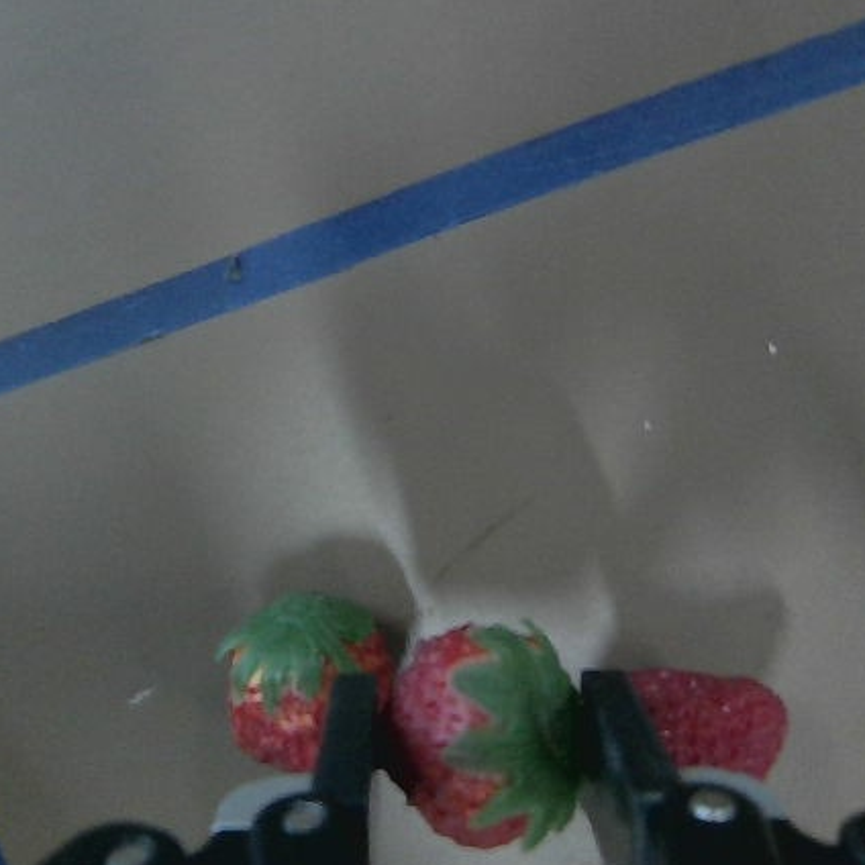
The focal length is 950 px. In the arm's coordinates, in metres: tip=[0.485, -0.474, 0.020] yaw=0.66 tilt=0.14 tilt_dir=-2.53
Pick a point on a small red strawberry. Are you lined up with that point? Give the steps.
Small red strawberry: at (292, 647)
Going straight down, the gripper lands at: (478, 731)
Offset right in the picture ≈ -0.032 m
Offset up in the picture ≈ 0.013 m
Picture right, in the arm's axes = (cos(yaw), sin(yaw)) = (cos(0.66), sin(0.66)) = (0.790, 0.613)
Picture up, in the arm's axes = (-sin(yaw), cos(yaw)) = (-0.613, 0.790)
Move = offset right × picture right + offset up × picture up = -0.032 × (0.790, 0.613) + 0.013 × (-0.613, 0.790) = (-0.033, -0.009) m
Goal = tip + move = (0.485, -0.474) + (-0.033, -0.009) = (0.452, -0.483) m
Distance to move = √((-0.033)² + (-0.009)²) = 0.034 m
Lined up (within 0.02 m)? 0.034 ≥ 0.02, so no
